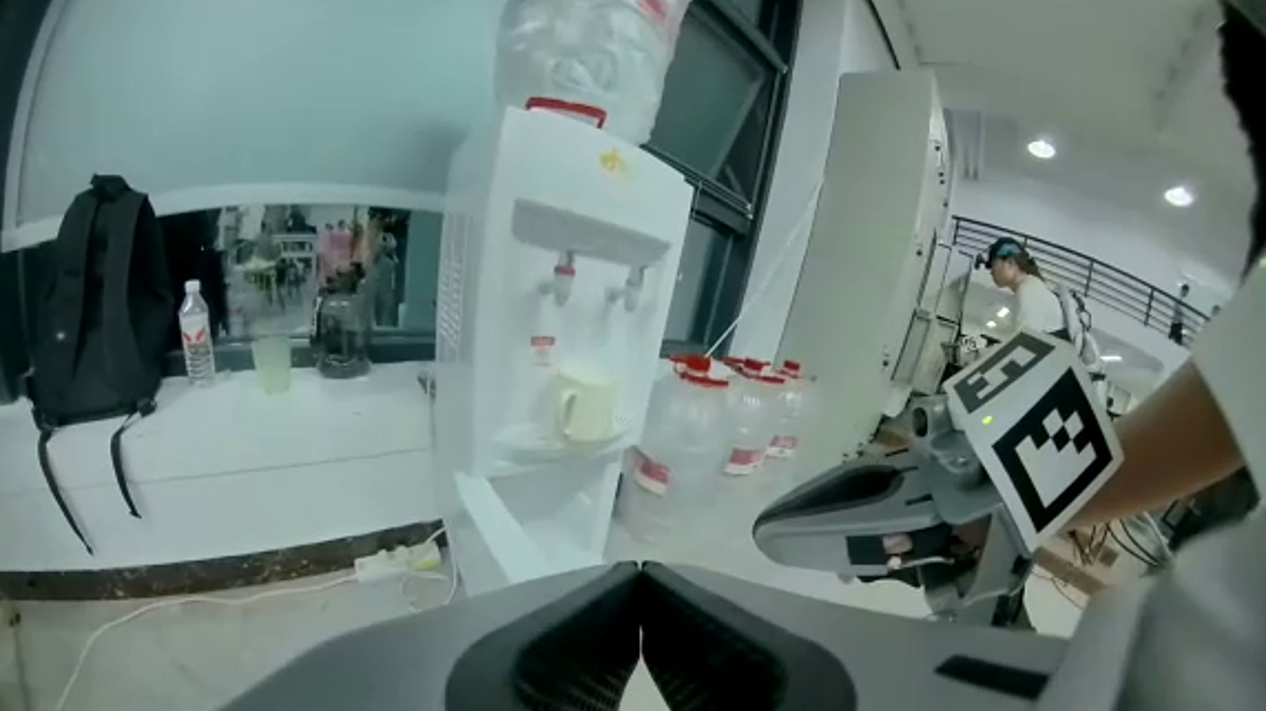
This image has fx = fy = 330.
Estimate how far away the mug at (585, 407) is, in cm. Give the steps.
True size: about 9.3 cm
Opposite edges: (585, 371), (585, 441)
Size in the image = 441 - 371 = 70 px
Distance from the camera = focal length * true size / size in the image = 330 * 9.3 / 70 = 43.8 cm
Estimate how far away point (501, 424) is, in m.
0.425
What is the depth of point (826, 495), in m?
0.204
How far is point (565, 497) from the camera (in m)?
0.677
